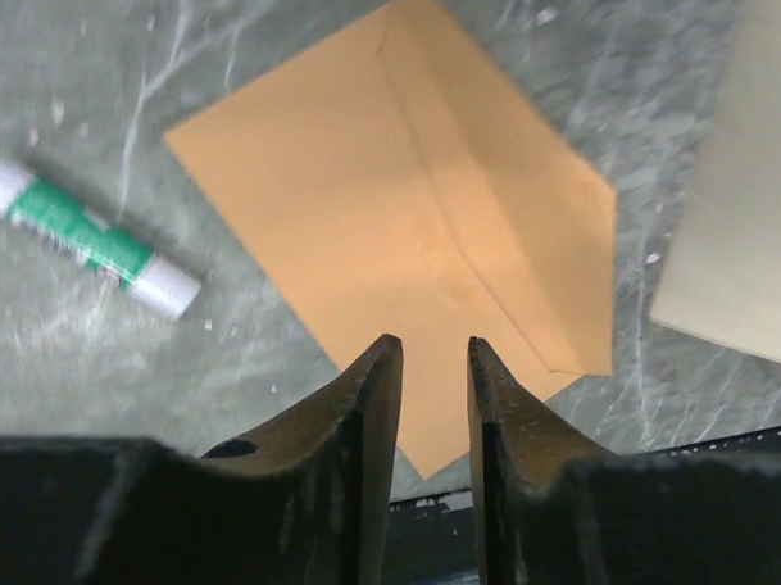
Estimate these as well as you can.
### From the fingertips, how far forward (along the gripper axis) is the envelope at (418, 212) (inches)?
About 4.4 inches.

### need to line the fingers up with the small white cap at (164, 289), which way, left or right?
I'd say left.

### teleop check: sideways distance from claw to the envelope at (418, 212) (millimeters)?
I'd say 13 millimeters left.

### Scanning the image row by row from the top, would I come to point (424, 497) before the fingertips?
No.

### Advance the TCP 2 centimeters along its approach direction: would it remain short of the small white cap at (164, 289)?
Yes

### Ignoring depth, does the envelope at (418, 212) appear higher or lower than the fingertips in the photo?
The envelope at (418, 212) is higher in the photo.

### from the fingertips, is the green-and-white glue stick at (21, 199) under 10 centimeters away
No

